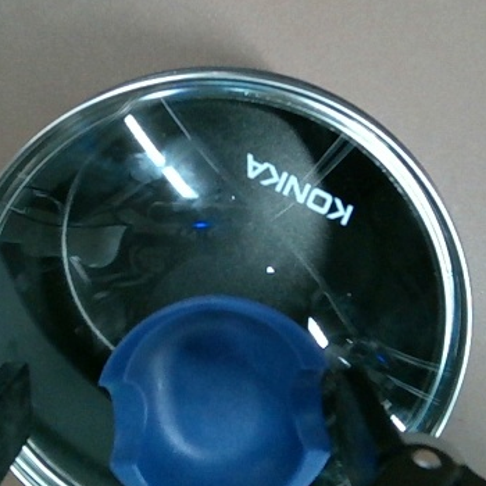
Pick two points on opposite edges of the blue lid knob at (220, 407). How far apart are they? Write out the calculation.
True size ≈ 5.5 cm
Edges: (114, 415), (321, 401)
Apparent size = √((321 − 114)² + (415 − 401)²) = 207 px
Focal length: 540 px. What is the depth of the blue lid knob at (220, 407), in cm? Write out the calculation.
Distance = focal length × true size ÷ apparent size = 540 × 5.5 ÷ 207 = 14.3 cm
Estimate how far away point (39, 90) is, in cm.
24.5
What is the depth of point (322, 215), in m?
0.210
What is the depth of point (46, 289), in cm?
21.2
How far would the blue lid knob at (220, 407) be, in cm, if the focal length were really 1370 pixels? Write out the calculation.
Distance = focal length × true size ÷ apparent size = 1370 × 5.5 ÷ 207 = 36.4 cm
